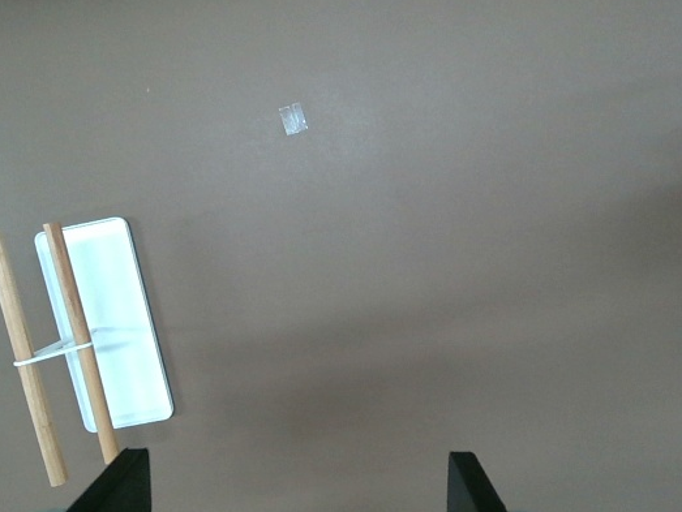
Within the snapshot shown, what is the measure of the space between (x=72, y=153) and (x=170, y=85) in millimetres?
132

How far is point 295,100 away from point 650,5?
0.387m

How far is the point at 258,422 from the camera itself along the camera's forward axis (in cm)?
58.5

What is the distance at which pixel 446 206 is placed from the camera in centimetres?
56.1

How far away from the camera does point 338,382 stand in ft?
1.906

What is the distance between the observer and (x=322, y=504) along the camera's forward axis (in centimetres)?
59.7

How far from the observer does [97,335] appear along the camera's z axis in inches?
22.27

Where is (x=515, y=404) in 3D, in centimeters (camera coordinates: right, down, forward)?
(20.3, 17.3, 58.6)

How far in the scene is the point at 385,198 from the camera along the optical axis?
22.01 inches

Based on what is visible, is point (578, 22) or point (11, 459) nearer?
point (578, 22)

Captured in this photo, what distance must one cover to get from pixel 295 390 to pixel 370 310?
128 millimetres

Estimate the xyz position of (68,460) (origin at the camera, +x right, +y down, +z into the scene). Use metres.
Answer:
(-0.326, 0.245, 0.588)

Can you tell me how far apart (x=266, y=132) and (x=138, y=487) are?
457 mm

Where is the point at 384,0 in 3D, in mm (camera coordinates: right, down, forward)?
(45, -269, 537)

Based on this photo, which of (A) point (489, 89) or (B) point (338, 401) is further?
(B) point (338, 401)

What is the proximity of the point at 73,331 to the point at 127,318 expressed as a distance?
0.098 metres

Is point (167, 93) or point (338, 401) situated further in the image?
point (338, 401)

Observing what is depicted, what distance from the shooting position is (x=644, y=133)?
0.555m

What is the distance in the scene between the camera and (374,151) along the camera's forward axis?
21.80 inches

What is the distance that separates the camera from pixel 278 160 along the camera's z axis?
55.4 centimetres

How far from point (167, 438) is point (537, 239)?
0.485 metres
